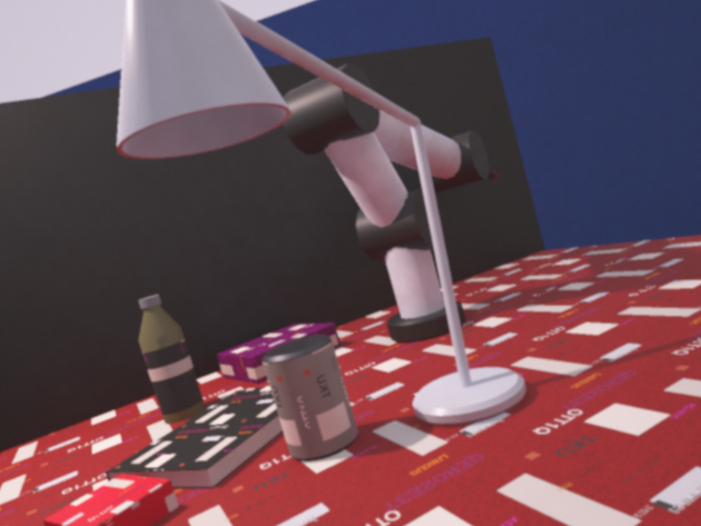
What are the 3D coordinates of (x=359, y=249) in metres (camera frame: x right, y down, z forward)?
(0.022, -0.030, 1.263)

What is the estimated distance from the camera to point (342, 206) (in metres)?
1.250

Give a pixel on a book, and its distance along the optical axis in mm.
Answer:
(208, 443), 623 mm

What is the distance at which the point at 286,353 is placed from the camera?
0.544m

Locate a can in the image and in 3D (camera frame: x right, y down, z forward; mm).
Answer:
[310,397], at (-38, 131, 536)

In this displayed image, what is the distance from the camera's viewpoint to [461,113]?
1.407 meters

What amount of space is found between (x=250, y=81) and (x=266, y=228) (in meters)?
0.892

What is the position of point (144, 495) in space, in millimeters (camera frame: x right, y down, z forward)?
(-188, 212, 505)

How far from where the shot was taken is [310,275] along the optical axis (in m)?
1.209

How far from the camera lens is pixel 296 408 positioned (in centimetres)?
53.8

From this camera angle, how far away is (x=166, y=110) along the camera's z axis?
10.67 inches

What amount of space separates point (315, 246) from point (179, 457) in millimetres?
672

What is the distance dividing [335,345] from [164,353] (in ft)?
1.029

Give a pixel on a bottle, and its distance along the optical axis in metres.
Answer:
(168, 364), 0.818 metres

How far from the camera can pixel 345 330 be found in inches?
45.73

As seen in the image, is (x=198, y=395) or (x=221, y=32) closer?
(x=221, y=32)

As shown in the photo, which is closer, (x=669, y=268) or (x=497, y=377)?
(x=497, y=377)

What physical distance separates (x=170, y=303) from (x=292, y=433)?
615 millimetres

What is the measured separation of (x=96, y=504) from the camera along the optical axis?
1.692 feet
